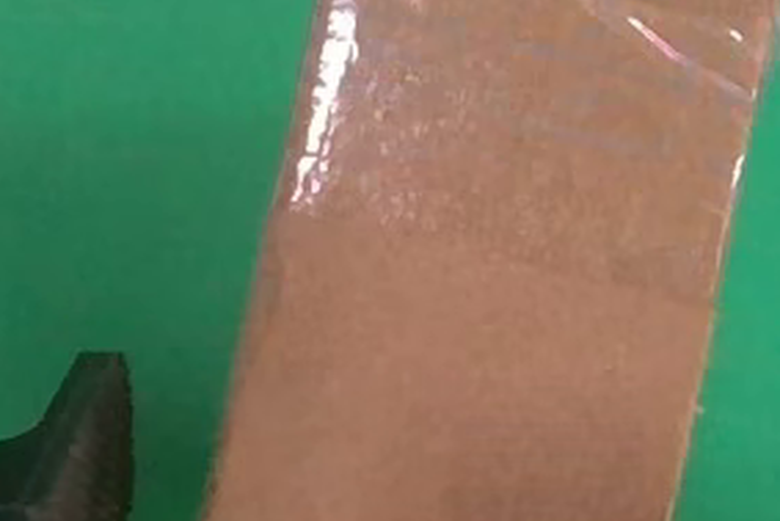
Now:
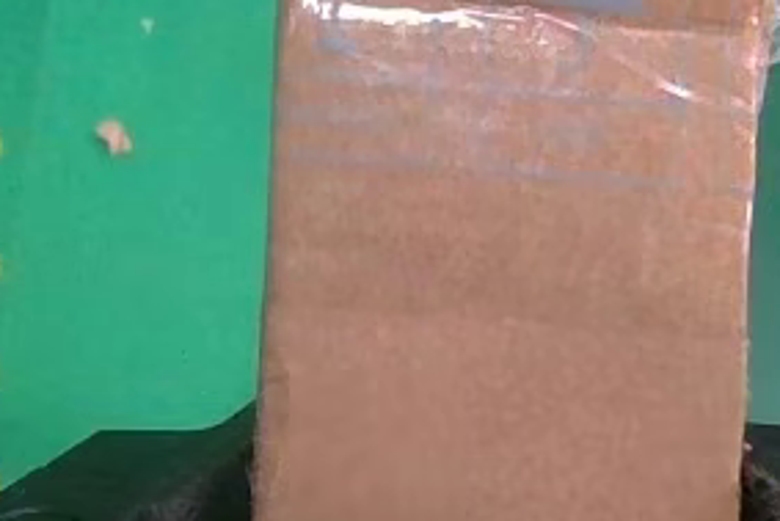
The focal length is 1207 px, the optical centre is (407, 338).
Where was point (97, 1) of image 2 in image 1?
out of view
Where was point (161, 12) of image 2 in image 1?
out of view
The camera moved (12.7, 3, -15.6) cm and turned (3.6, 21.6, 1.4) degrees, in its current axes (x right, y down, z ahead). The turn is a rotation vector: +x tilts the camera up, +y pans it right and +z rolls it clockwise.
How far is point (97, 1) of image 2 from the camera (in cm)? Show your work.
Match in image 1: out of view, so can't triangulate
Depth by eye ≈ 55.8 cm
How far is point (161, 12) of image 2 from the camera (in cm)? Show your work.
Match in image 1: out of view, so can't triangulate
Depth by eye ≈ 56.7 cm
